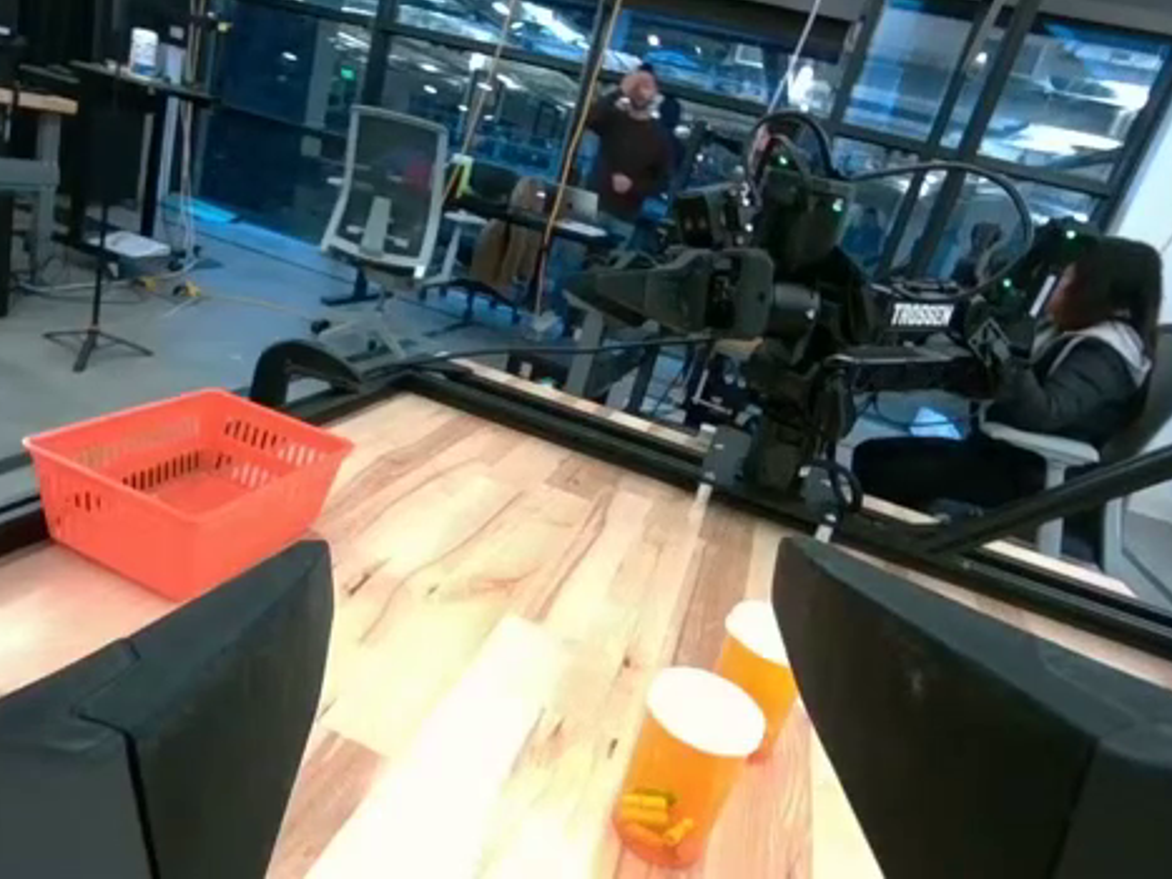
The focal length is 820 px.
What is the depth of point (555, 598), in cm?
50.0
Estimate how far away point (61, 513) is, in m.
0.401
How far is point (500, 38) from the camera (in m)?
3.467
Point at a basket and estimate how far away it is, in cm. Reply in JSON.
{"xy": [184, 480], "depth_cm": 50.2}
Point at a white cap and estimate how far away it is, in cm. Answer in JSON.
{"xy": [701, 706], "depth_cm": 31.4}
